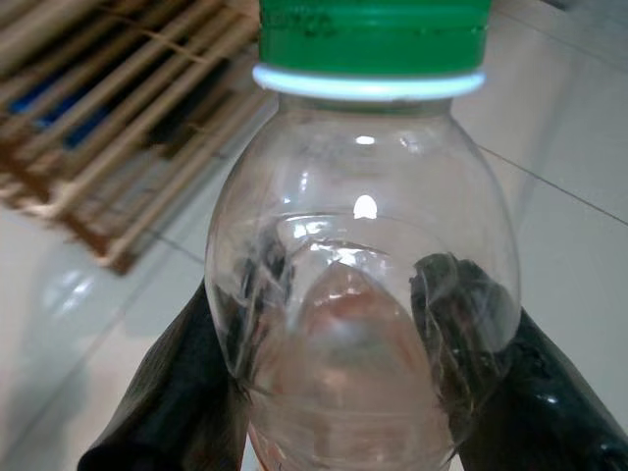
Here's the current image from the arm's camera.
- Which would the camera see as farther away: pixel (x=168, y=342) or pixel (x=121, y=314)?
= pixel (x=121, y=314)
- Which would the camera see as farther away: pixel (x=99, y=371) or pixel (x=541, y=160)?
= pixel (x=541, y=160)
- Which would the camera see as farther away: pixel (x=215, y=170) or pixel (x=160, y=44)?
= pixel (x=215, y=170)
- Measure the straight-line distance from pixel (x=541, y=160) to pixel (x=215, y=170). Measure in cm. No need to be exact.
= 71
- Please report the distance between the lens and pixel (x=78, y=274). Measure in cm. No need to be exact.
= 67
- How far do you reckon pixel (x=99, y=371) is from pixel (x=121, y=314) (cm)? No need to be exact.
= 9
